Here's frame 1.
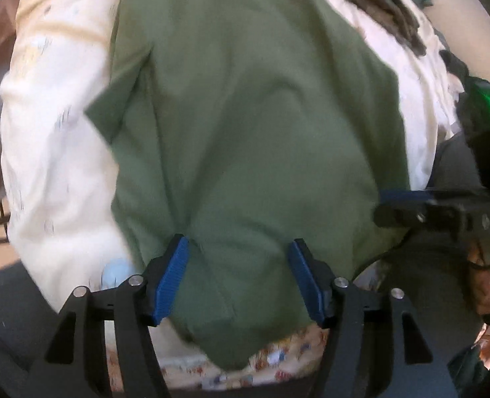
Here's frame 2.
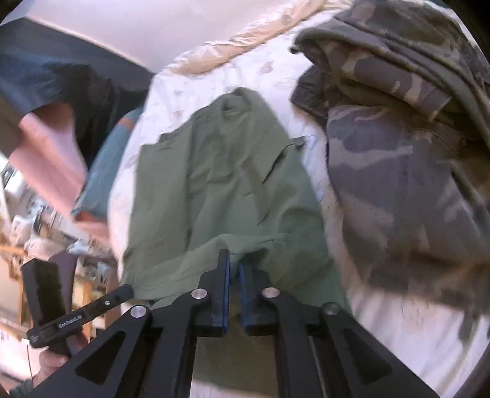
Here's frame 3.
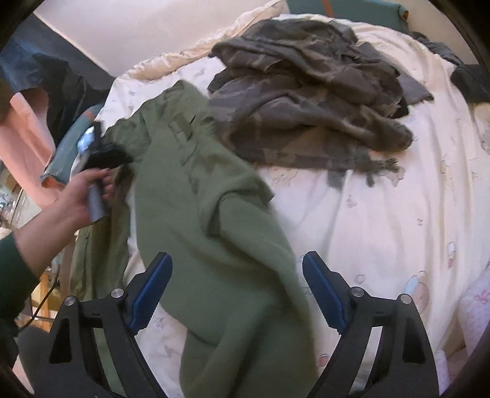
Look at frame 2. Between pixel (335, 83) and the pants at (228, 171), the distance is 24.5 centimetres.
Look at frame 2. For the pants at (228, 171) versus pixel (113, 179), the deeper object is pixel (113, 179).
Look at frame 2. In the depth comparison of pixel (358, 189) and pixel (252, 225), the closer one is pixel (358, 189).
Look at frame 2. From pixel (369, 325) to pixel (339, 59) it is 27.9 centimetres.
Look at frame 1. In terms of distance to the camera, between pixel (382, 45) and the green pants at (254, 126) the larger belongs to pixel (382, 45).
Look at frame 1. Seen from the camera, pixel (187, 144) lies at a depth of 12.9 centimetres.
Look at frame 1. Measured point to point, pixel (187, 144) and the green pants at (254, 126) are 4.8 centimetres apart.
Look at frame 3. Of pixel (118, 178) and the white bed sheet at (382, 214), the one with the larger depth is pixel (118, 178).
